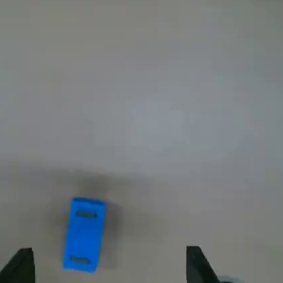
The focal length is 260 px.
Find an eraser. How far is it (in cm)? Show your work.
Position in the image: (84, 233)
Edges: (79, 271), (89, 198)
Size in the image = sqrt((89 - 79)**2 + (271 - 198)**2) = 74 px
Physical size ~ 11.3 cm
Depth = focal length * physical size / size in the image = 260 * 11.3 / 74 = 39.7 cm
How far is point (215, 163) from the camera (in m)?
0.418
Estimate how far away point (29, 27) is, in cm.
41.7
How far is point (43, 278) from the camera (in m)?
0.430
